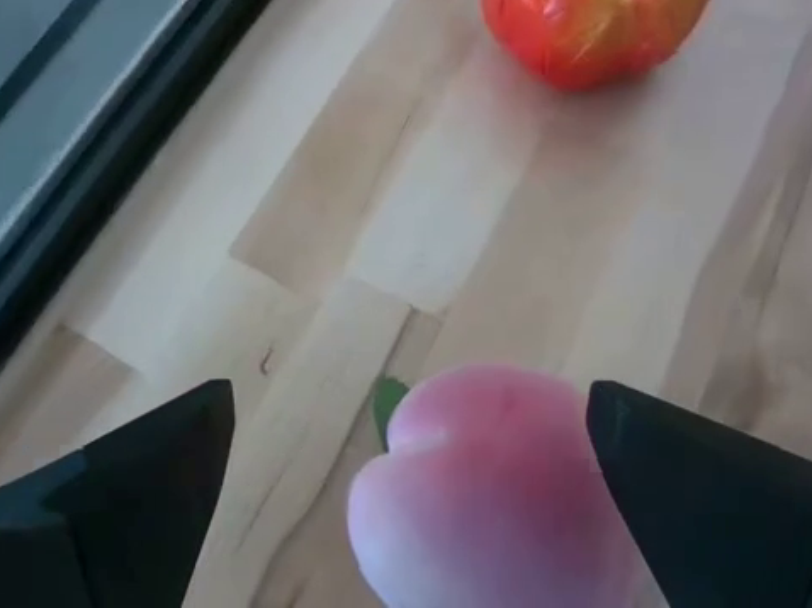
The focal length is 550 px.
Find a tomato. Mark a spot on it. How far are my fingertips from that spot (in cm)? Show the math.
Where the fingertips would meet: at (414, 403), depth: about 11.0 cm
Tomato: at (586, 39), depth: about 19.1 cm
Forward = object depth - fingertip depth = 19.1 - 11.0 = 8.1 cm
Right of the fingertips: about 6.8 cm
Down from the fingertips: about -11.3 cm
Distance = sqrt(forward^2 + right^2 + down^2) = sqrt(8.1^2 + 6.8^2 + (-11.3)^2) = 15.5 cm
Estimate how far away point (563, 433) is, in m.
0.15
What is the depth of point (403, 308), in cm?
20.0
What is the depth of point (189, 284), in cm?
21.2
